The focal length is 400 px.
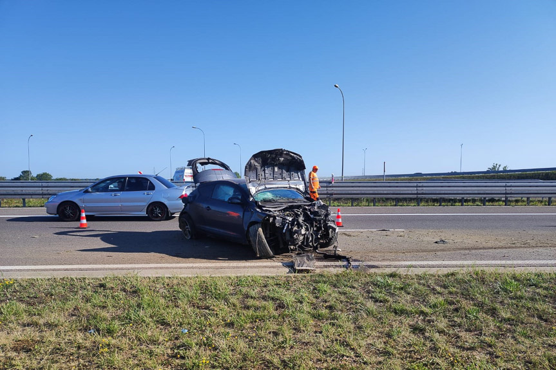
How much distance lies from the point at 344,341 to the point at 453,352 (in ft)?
3.17

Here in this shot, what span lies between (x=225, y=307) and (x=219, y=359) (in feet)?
3.49

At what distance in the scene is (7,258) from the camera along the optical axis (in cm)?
729

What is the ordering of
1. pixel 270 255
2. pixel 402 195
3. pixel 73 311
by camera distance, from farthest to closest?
pixel 402 195
pixel 270 255
pixel 73 311

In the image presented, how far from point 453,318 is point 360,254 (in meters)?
3.34

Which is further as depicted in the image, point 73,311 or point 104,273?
point 104,273

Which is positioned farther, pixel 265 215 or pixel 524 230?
pixel 524 230

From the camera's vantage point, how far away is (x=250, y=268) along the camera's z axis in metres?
6.29

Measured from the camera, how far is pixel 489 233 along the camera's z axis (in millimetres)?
10234

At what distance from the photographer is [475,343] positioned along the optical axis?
3701mm

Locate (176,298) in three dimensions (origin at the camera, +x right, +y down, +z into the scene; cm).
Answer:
(-122, 137, 477)

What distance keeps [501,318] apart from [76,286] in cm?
512

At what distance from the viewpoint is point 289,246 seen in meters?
7.18

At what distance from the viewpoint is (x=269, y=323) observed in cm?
407

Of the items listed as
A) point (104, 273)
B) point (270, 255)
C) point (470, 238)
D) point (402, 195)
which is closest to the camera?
point (104, 273)

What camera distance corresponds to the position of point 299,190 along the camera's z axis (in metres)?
8.74

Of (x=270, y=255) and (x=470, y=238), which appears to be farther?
(x=470, y=238)

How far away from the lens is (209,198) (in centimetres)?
877

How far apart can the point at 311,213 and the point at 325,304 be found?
301 cm

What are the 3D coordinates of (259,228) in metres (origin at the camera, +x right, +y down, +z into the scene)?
(-0.34, 0.79, 7.14)

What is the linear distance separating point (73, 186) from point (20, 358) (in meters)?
16.2

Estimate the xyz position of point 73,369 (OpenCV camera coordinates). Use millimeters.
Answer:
(-1699, 1538, 3295)

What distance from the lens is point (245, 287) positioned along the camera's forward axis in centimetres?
518
